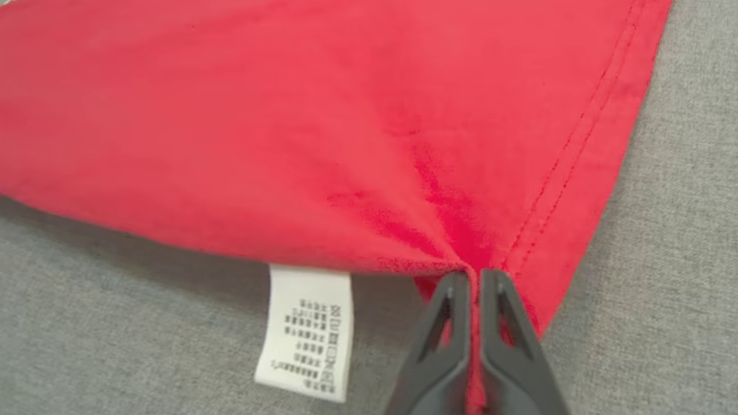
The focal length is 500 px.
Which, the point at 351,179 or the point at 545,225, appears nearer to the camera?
the point at 545,225

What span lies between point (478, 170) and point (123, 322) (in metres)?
0.135

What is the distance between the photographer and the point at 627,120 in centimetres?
17.2

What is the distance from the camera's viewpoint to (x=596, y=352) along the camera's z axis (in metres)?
0.129

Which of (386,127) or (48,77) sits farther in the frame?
(48,77)

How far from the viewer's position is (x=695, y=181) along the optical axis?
151 mm

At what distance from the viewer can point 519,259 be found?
0.142m

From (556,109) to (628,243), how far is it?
0.063m

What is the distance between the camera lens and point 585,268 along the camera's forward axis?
14.4cm

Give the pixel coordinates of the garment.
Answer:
(335, 85)

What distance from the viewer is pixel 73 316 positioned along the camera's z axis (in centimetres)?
19.7

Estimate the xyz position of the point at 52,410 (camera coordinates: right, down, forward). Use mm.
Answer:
(-107, 70, 183)

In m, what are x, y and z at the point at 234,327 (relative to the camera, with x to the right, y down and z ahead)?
(-0.043, 0.039, 0.171)

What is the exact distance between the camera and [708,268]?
0.434ft

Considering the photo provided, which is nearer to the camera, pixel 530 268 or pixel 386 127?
pixel 530 268

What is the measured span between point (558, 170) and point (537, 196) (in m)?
0.015

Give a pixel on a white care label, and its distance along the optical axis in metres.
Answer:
(306,334), 0.124 metres

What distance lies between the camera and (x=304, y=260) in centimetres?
13.9

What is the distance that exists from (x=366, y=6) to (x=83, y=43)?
0.524ft
